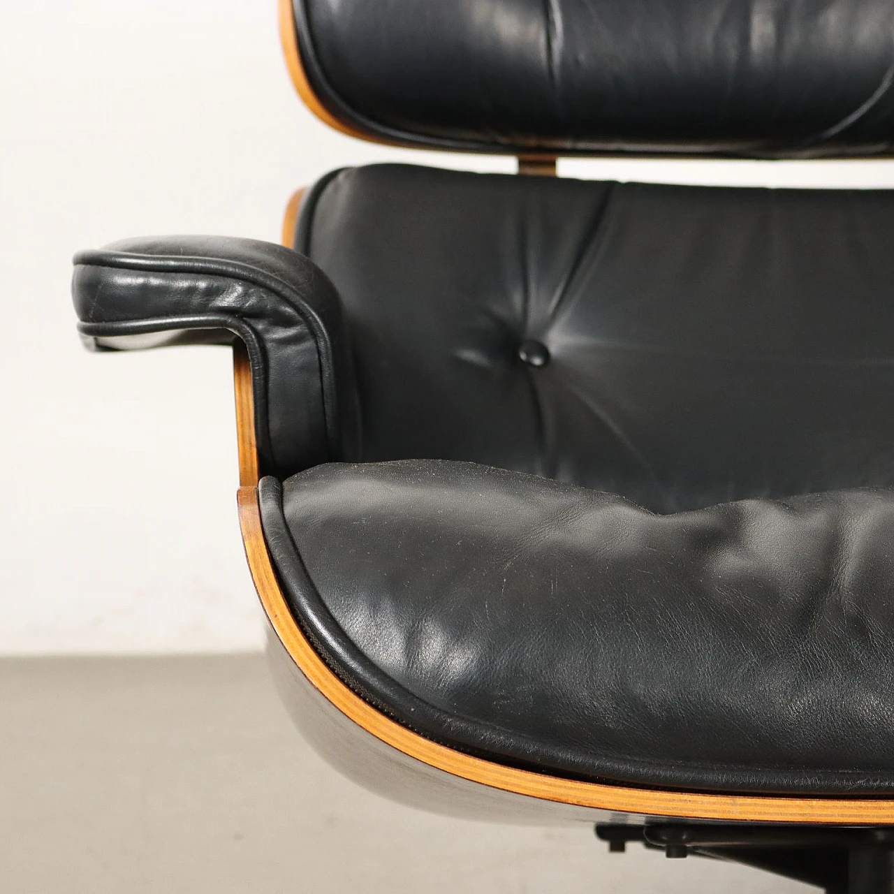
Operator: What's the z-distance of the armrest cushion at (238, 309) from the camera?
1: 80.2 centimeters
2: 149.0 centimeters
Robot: 1: 80.2 centimeters
